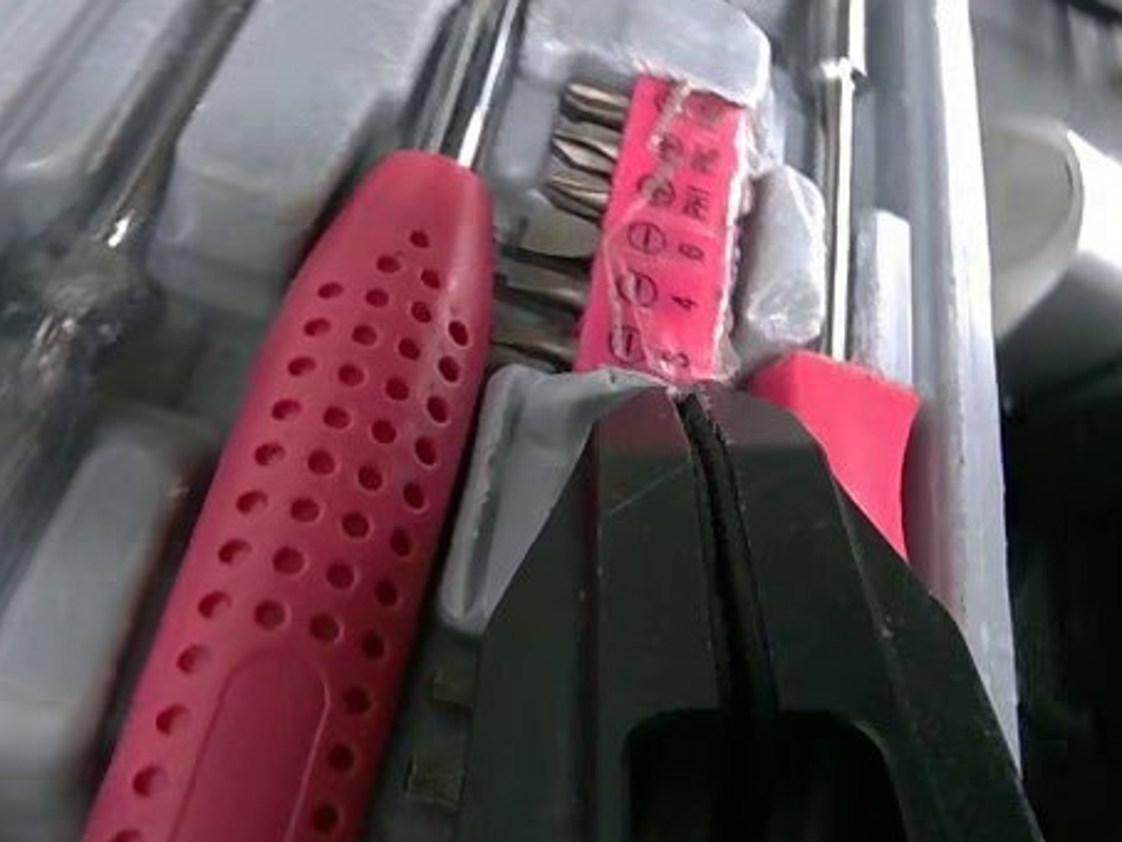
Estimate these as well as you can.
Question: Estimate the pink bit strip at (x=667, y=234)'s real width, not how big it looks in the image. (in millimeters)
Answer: 17 mm

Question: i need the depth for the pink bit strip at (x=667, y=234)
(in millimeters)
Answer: 120 mm

